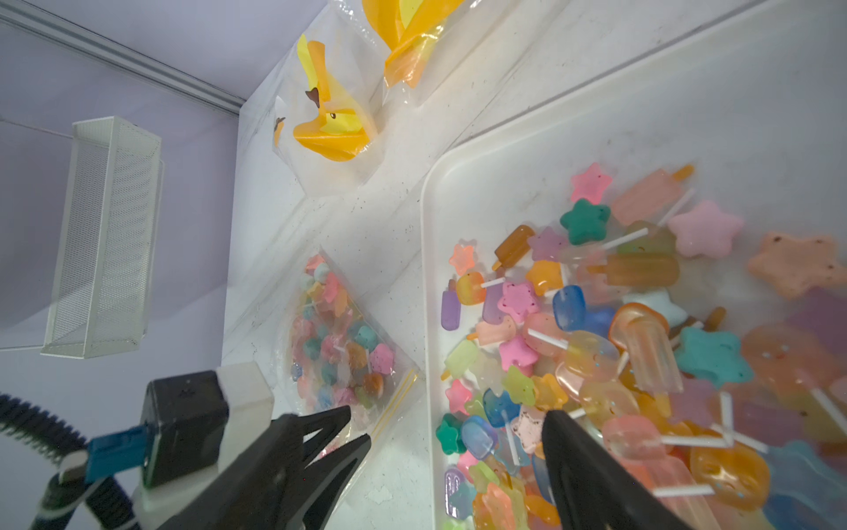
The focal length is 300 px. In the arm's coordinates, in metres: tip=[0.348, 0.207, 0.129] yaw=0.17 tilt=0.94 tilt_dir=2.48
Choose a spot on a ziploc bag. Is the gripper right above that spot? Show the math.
Ziploc bag: at (345, 365)
Spot straight below the gripper: (536, 382)
Gap right in the image ≈ -0.186 m
Gap up in the image ≈ -0.012 m, ignoring height (the point only appears above the landing spot because of the viewpoint)
Image right, in the arm's axes = (cos(yaw), sin(yaw)) = (cos(0.17), sin(0.17)) = (0.986, 0.169)
Image up, in the arm's axes = (-sin(yaw), cos(yaw)) = (-0.169, 0.986)
Move = gap right × image right + gap up × image up = -0.186 × (0.986, 0.169) + (-0.012) × (-0.169, 0.986) = (-0.181, -0.043) m
New position = tip + move = (0.348, 0.207) + (-0.181, -0.043) = (0.167, 0.164) m
Distance to move = √((-0.181)² + (-0.043)²) = 0.186 m
Lined up (within 0.02 m)? 0.186 ≥ 0.02, so no
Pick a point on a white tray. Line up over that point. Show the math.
White tray: at (733, 104)
Spot straight below the gripper: (536, 382)
Gap right in the image ≈ 0.091 m
Gap up in the image ≈ 0.119 m
Image right, in the arm's axes = (cos(yaw), sin(yaw)) = (cos(0.17), sin(0.17)) = (0.986, 0.169)
Image up, in the arm's axes = (-sin(yaw), cos(yaw)) = (-0.169, 0.986)
Move = gap right × image right + gap up × image up = 0.091 × (0.986, 0.169) + 0.119 × (-0.169, 0.986) = (0.070, 0.133) m
New position = tip + move = (0.348, 0.207) + (0.070, 0.133) = (0.418, 0.340) m
Distance to move = √(0.070² + 0.133²) = 0.150 m
Lined up to begin with (within 0.02 m)? 0.150 ≥ 0.02, so no
